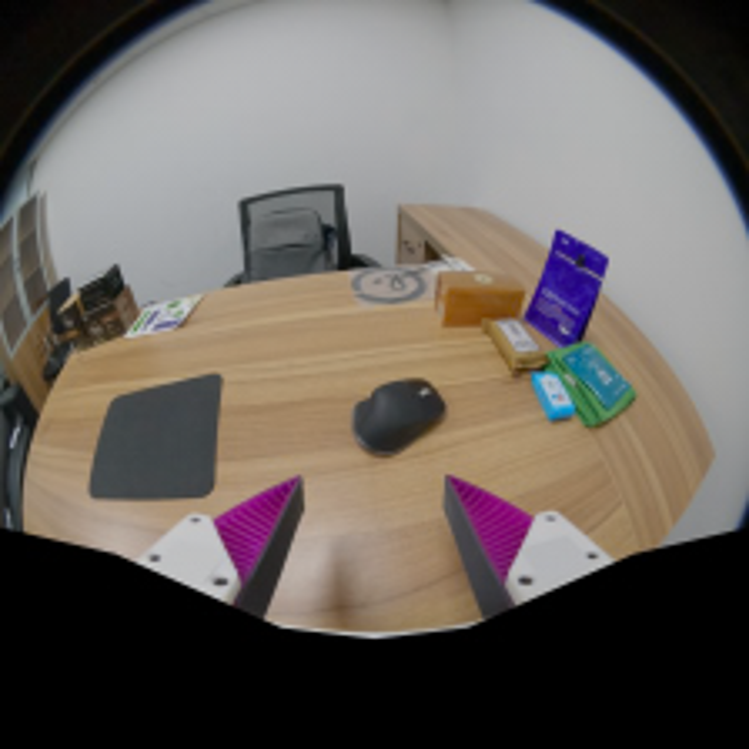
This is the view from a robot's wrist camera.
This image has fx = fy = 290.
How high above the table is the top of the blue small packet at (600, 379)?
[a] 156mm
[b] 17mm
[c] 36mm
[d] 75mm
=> c
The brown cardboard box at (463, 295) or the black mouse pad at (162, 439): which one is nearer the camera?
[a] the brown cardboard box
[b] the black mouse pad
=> b
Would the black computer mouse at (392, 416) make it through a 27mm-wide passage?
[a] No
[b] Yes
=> a
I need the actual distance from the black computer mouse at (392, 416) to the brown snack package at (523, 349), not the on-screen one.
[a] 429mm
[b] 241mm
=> b
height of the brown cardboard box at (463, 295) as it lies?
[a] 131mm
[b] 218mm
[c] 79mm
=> c
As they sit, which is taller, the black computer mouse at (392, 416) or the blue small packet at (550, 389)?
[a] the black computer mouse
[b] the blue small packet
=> a
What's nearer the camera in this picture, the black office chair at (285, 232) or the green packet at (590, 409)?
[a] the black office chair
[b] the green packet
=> b
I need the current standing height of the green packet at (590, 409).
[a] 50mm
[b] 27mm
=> b
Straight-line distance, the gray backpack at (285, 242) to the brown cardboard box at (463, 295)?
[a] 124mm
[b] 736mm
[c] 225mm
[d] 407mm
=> b
